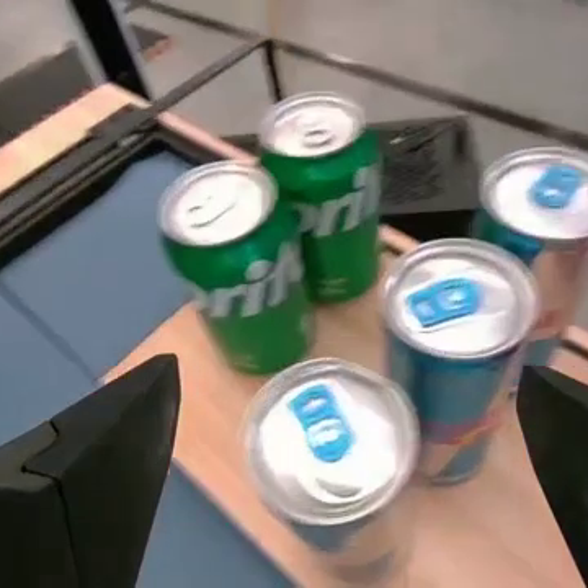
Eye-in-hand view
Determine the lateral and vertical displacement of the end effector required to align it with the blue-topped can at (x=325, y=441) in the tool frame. Left: 6 mm, down: 37 mm.
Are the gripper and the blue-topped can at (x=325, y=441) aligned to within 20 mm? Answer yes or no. No.
